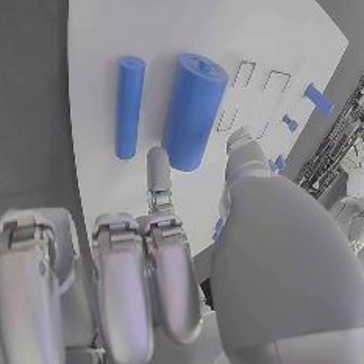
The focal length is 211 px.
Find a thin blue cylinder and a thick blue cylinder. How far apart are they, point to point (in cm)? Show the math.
Thin blue cylinder: pixel (128, 103), depth ≈ 10.8 cm
Thick blue cylinder: pixel (196, 111), depth ≈ 12.2 cm
Gap across the image ≈ 3.7 cm
Depth gap = 12.2 − 10.8 = 1.4 cm
Total distance = √(gap across the image² + depth gap²) = √(3.7² + 1.4²) = 4.0 cm
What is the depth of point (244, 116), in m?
0.20
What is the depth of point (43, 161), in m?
0.10
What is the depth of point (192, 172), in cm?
21.4
